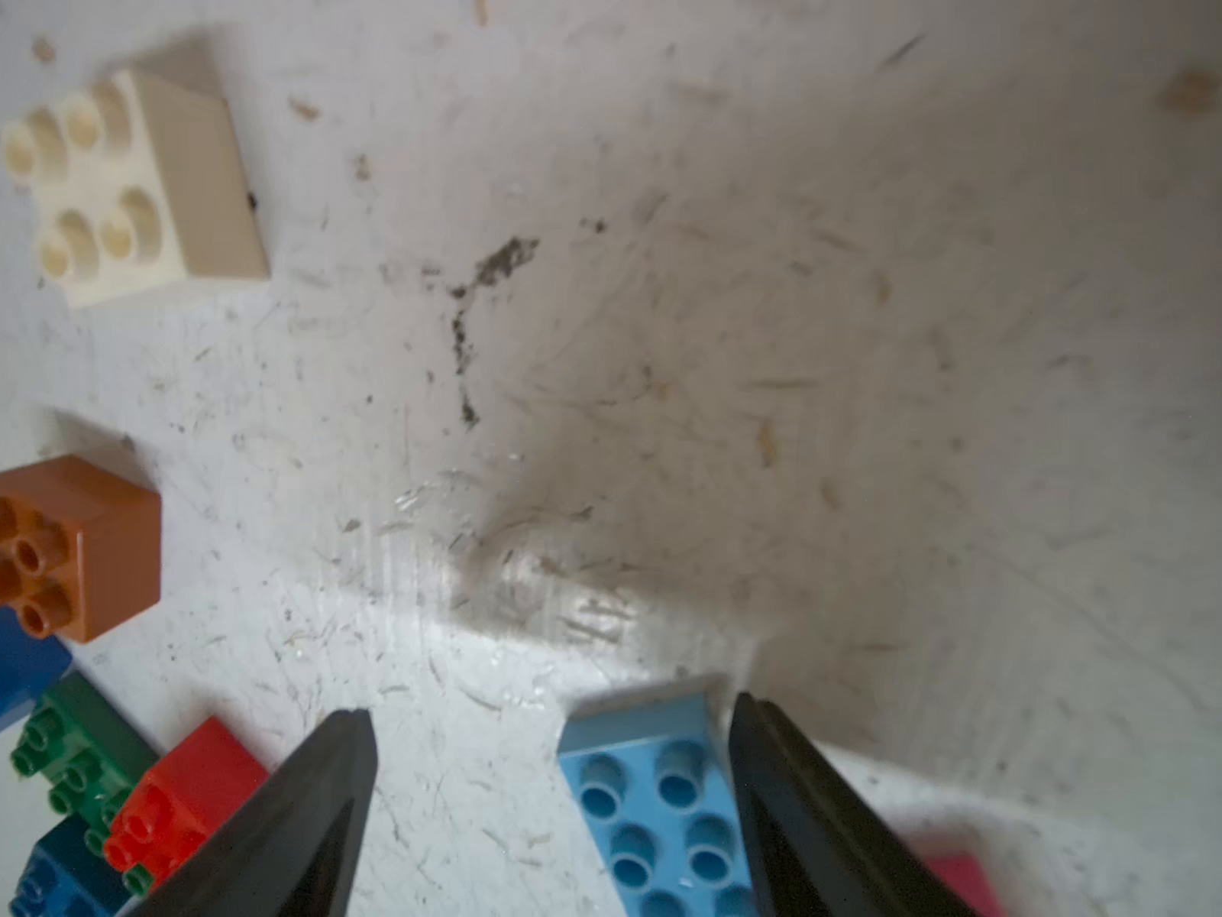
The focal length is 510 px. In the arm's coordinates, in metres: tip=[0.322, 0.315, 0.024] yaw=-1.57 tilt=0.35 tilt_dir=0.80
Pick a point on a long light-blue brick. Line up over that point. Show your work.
Long light-blue brick: pixel (664, 802)
Spot straight below the gripper: (568, 668)
Error right in the picture: about 0.022 m
Error up in the picture: about -0.012 m
Picture right, in the arm's axes = (cos(yaw), sin(yaw)) = (cos(-1.57), sin(-1.57)) = (0.001, -1.000)
Picture up, in the arm's axes = (-sin(yaw), cos(yaw)) = (1.000, 0.001)
Move = error right * picture right + error up * picture up = 0.022 * (0.001, -1.000) + (-0.012) * (1.000, 0.001) = (-0.012, -0.022) m
New position = tip + move = (0.322, 0.315) + (-0.012, -0.022) = (0.310, 0.293) m
Length of the move = sqrt((-0.012)^2 + (-0.022)^2) = 0.025 m
Lined up to begin with (within 0.02 m)? 0.025 >= 0.02, so no
